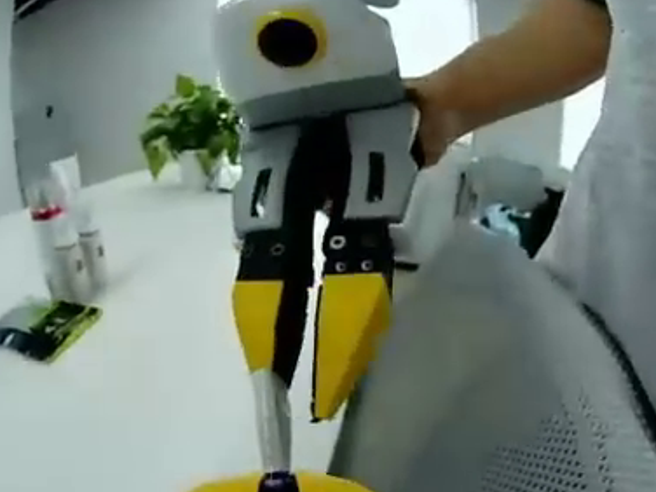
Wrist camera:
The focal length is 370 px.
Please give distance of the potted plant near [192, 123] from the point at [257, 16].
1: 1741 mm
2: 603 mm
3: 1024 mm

3

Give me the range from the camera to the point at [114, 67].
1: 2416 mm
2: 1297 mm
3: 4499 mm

1

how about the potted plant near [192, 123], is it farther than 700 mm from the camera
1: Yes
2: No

1

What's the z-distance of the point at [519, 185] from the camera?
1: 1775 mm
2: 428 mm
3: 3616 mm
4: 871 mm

1

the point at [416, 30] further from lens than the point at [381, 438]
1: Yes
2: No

1

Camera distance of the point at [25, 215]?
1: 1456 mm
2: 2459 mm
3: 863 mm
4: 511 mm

3

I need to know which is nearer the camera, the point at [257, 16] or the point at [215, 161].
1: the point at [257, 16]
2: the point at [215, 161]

1

